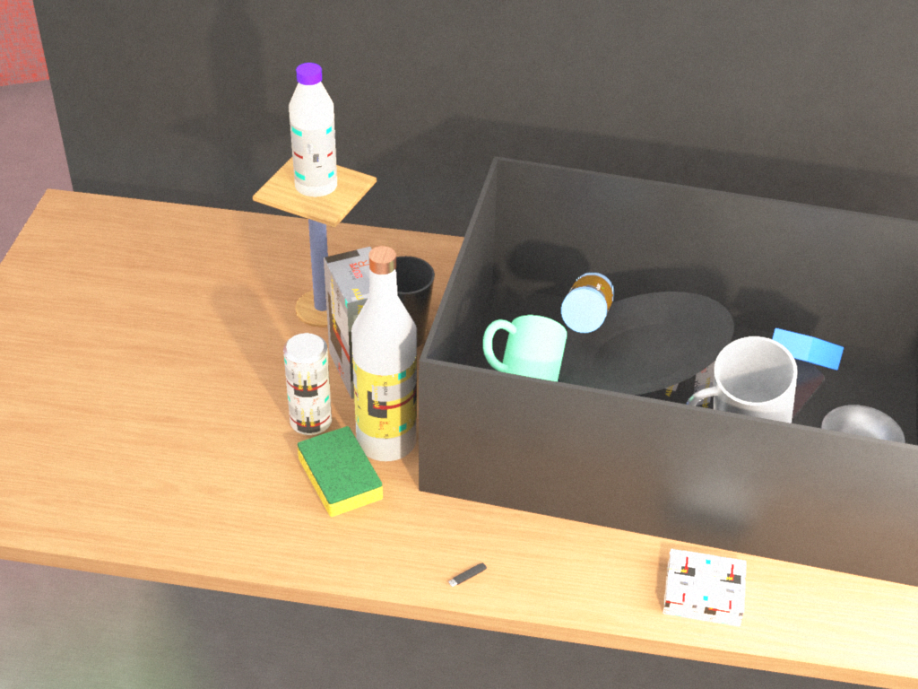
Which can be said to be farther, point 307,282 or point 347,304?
point 307,282

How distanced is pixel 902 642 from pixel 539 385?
19.57 inches

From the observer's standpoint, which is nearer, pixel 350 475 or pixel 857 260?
pixel 350 475

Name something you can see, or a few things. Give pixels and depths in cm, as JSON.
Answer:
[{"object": "plug", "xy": [467, 574], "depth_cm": 158.3}]

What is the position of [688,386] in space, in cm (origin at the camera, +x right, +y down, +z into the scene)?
(29.6, 5.4, 177.5)

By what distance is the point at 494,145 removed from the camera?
2041 mm

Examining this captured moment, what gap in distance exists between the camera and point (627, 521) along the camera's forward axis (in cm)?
162.9

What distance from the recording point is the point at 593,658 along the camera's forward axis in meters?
2.508

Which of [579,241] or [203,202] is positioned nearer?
[579,241]

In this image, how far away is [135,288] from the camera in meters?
1.940

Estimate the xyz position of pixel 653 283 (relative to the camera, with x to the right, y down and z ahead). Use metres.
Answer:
(0.267, -0.084, 1.887)

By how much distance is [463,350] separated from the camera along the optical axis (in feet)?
5.911

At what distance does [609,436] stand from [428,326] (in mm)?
433

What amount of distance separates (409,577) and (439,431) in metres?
0.171

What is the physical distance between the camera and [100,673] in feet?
8.080

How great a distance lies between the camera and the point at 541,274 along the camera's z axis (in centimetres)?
192.3

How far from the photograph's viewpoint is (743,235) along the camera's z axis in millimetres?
1799

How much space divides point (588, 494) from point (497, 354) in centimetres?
30.6
